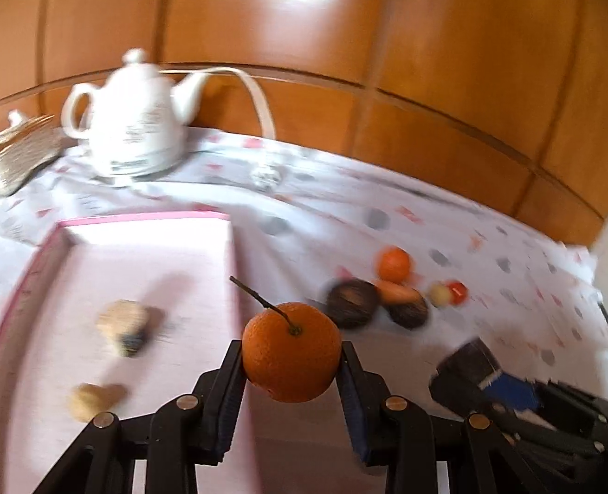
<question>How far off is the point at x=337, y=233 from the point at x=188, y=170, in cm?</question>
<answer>Looks like 24.3 centimeters.</answer>
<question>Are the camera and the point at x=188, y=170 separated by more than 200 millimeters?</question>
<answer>yes</answer>
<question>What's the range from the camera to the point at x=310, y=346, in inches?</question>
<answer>I'd say 4.0 inches.</answer>
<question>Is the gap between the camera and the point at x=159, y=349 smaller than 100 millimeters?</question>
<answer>no</answer>
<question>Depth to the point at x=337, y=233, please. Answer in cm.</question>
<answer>About 32.5 centimeters.</answer>
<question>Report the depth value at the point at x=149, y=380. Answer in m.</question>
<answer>Close to 0.149 meters.</answer>
